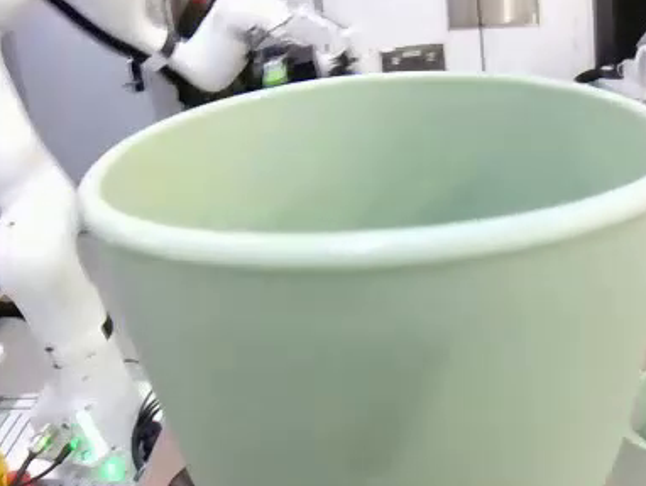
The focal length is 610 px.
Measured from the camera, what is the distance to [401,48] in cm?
397.5

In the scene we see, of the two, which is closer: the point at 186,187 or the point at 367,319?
the point at 367,319

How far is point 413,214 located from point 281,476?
68 mm

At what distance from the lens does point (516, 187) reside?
10.8 centimetres

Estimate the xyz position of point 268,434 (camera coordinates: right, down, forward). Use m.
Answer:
(-0.006, 0.020, 0.062)

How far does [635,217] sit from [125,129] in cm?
431.0

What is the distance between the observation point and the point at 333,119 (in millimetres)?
117

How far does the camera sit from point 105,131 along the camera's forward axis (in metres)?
4.080

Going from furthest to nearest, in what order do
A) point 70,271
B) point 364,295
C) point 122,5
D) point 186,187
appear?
point 122,5
point 70,271
point 186,187
point 364,295

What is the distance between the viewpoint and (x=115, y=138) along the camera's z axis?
4.088 meters

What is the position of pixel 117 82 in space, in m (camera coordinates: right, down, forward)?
(-1.409, -1.103, 3.942)

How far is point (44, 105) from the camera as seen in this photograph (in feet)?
13.482

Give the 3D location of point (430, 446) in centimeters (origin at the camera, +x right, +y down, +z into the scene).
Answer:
(1.1, 2.0, 5.8)

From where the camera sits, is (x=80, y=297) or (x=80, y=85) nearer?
(x=80, y=297)

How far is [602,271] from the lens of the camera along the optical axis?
0.173ft

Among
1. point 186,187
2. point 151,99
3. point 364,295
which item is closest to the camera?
point 364,295

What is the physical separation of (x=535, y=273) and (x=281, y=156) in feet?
0.239

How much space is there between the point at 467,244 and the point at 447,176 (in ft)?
0.229

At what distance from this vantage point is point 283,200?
118 millimetres

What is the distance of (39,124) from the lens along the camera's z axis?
164.10 inches

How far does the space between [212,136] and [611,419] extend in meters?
0.078

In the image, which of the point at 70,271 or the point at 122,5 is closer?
the point at 70,271

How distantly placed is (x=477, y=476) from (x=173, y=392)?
0.035 meters
